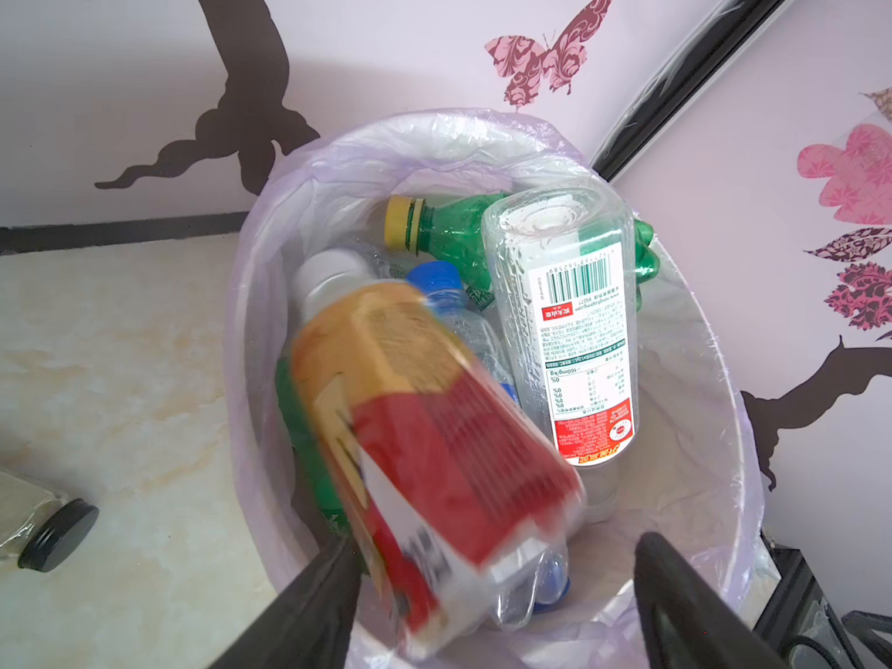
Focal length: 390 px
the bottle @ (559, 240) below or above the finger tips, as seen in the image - Above
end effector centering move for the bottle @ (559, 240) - Right by 0.03 metres / up by 0.04 metres
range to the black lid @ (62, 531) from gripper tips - 0.34 metres
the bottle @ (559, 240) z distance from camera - 0.19 metres
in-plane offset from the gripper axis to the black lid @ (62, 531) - Left by 0.29 metres / down by 0.14 metres
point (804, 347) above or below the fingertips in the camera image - Above
